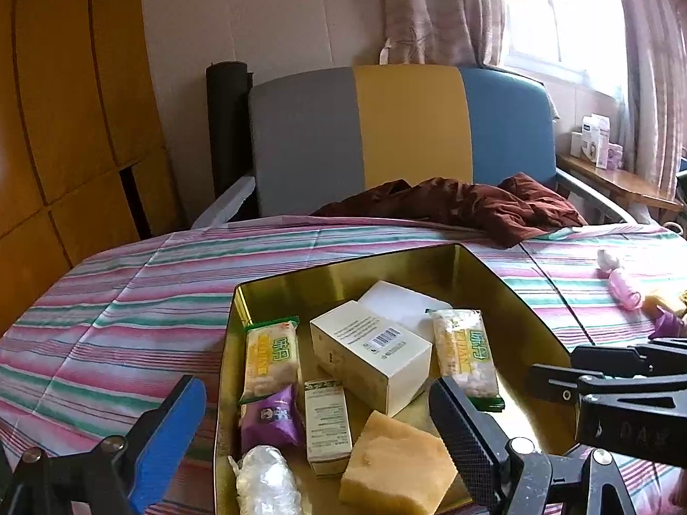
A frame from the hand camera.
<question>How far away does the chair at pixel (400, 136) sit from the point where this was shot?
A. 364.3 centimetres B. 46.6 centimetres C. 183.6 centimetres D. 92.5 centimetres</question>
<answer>D.</answer>
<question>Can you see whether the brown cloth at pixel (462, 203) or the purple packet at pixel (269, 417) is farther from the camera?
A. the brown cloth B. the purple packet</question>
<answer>A.</answer>
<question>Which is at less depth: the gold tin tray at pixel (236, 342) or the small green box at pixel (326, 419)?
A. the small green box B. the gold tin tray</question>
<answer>A.</answer>
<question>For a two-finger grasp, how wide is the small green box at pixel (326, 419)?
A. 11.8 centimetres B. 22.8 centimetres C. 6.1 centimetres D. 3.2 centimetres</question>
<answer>D.</answer>
